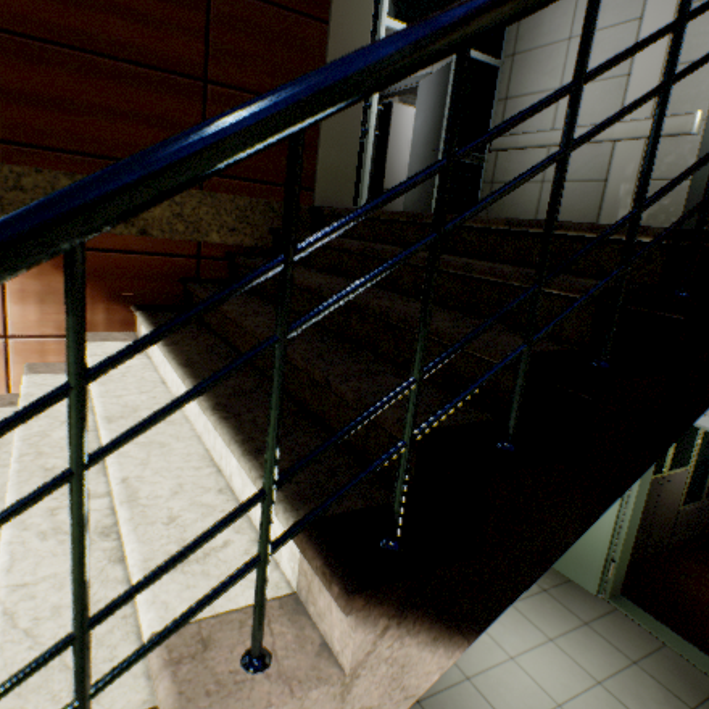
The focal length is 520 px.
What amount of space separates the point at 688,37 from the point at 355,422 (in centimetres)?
541

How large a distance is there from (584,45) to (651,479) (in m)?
5.69

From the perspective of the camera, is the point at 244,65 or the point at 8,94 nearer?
the point at 8,94

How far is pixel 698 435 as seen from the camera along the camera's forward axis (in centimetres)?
576

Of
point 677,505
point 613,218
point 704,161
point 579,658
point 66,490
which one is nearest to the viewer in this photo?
point 704,161

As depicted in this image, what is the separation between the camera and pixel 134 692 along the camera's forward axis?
1.04m

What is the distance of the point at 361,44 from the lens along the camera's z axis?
3345mm

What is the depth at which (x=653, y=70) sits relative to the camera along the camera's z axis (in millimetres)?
4664

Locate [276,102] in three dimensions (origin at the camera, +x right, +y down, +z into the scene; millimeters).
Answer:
(-100, -326, 671)

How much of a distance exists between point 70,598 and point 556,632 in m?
4.73

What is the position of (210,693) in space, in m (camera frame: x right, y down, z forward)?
(-0.24, 0.56, 0.86)

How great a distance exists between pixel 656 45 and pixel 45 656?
599 centimetres

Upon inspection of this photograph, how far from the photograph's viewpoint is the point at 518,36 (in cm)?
606

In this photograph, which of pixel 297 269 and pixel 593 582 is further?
pixel 593 582

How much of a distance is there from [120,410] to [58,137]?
5.47 feet

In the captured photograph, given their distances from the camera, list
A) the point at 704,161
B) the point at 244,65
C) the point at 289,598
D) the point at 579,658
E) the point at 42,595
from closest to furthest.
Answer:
the point at 289,598
the point at 704,161
the point at 42,595
the point at 244,65
the point at 579,658

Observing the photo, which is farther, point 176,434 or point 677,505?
point 677,505

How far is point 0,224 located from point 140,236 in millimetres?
2639

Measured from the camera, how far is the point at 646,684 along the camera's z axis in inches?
167

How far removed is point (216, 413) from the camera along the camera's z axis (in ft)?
5.20

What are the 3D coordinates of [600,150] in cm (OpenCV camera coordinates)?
(250, -207, 517)

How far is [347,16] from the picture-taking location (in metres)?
3.25

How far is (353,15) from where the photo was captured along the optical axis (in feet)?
10.7
